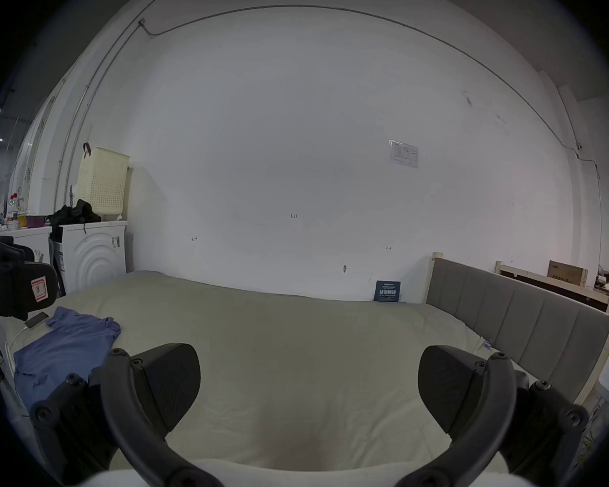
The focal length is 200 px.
1. Estimate how far from the lens the spot at pixel <315, 121> is.
(A) 2.27 m (B) 4.66 m (C) 9.56 m (D) 1.11 m
(D)
2. How far back from the lens is the spot at pixel <277, 178>?
(A) 0.31 m (B) 1.14 m (C) 0.74 m (D) 0.48 m
(B)
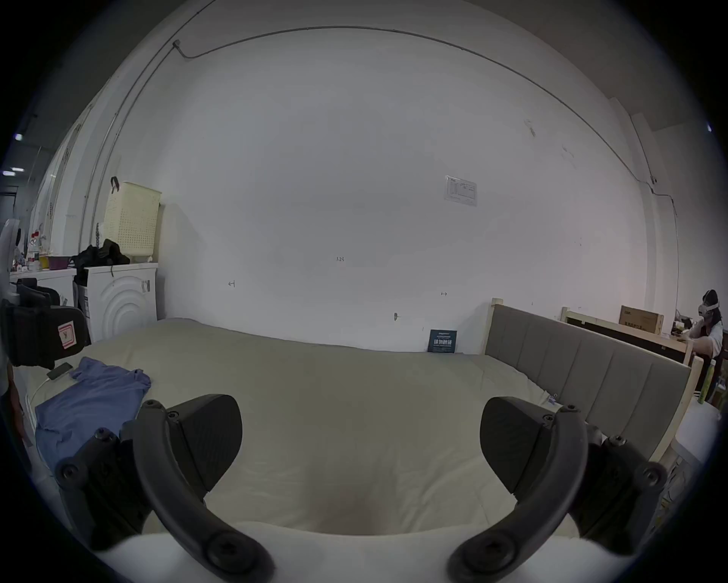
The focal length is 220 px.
3. Estimate how far from the lens the spot at pixel <356, 279> is.
(A) 2.09 m (B) 1.18 m
(B)
4. How far back from the lens is the spot at pixel <265, 416>?
(A) 0.49 m (B) 1.34 m (C) 0.29 m (D) 0.81 m
(A)
